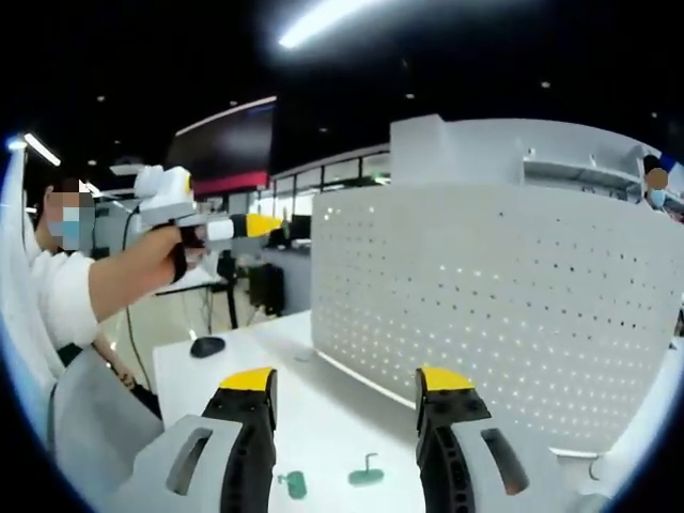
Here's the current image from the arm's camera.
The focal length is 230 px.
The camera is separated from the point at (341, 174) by 4.32m.
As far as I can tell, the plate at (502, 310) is 0.23m from the camera.
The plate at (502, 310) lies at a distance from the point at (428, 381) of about 0.22m.
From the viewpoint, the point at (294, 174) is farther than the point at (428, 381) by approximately 4.92m.
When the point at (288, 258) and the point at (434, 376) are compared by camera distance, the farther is the point at (288, 258).
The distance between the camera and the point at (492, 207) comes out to 0.23m.
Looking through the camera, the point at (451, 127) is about 2.27m away.
